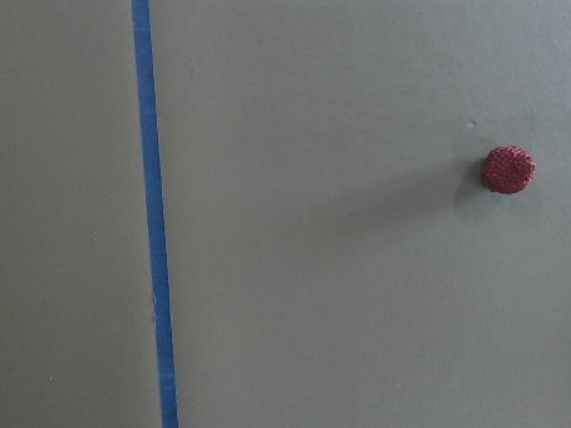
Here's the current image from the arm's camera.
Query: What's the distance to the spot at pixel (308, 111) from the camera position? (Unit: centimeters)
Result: 35.3 cm
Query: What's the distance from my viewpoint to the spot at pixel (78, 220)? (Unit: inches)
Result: 13.0 in
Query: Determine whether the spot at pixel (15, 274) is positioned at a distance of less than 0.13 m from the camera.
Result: no
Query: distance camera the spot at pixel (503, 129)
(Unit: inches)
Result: 15.1 in
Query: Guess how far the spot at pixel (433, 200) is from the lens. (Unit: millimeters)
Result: 377 mm
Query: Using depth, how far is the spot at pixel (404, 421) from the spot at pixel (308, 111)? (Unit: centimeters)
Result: 20.9 cm
